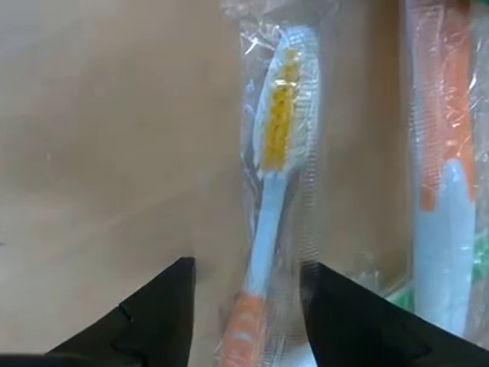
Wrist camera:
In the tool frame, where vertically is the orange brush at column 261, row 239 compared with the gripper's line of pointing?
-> up by 14 mm
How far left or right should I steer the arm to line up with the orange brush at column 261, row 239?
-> right by 3 mm
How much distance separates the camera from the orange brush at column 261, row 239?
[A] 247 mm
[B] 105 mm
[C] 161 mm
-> B
